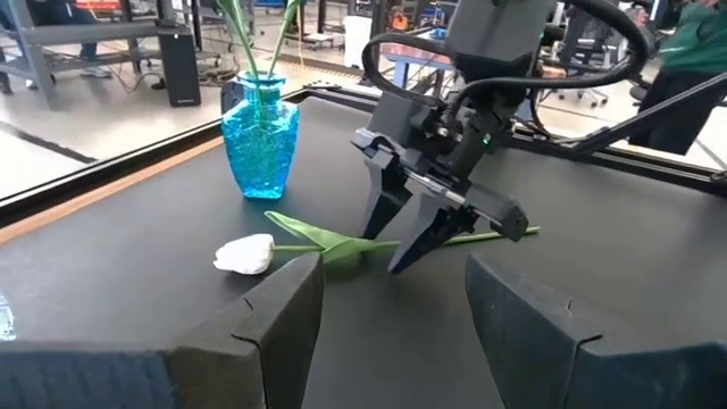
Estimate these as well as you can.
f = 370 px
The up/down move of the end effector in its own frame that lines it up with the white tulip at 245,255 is 8.3 centimetres down.
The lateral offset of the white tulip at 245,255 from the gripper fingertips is 10.9 centimetres left.
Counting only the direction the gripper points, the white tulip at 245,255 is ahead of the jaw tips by 17.3 centimetres.
